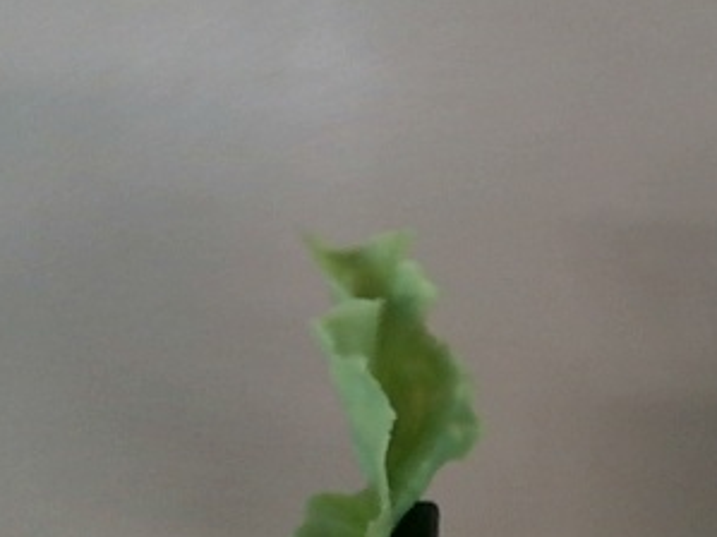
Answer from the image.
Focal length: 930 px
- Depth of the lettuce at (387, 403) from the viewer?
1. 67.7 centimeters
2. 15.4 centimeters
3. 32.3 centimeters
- 2
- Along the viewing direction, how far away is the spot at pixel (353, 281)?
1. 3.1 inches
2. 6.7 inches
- 2
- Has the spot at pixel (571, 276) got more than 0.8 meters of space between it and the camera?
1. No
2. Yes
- 1
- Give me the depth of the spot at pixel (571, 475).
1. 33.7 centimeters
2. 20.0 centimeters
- 1
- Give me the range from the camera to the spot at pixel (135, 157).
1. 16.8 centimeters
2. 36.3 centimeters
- 2
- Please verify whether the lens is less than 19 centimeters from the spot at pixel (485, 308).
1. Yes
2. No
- 2
